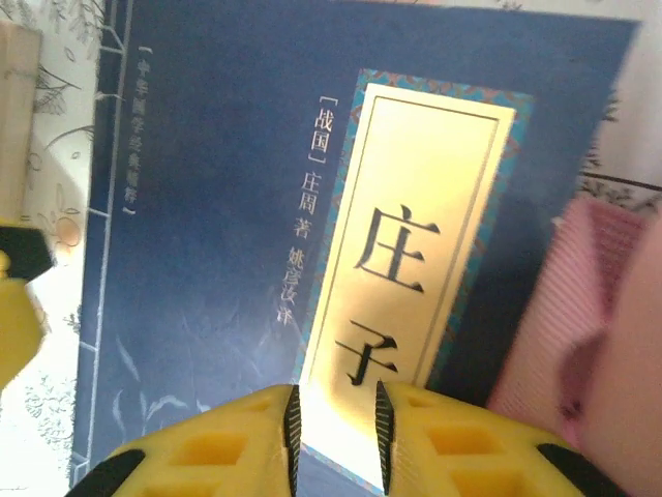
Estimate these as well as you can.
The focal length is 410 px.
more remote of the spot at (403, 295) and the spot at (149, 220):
The spot at (149, 220).
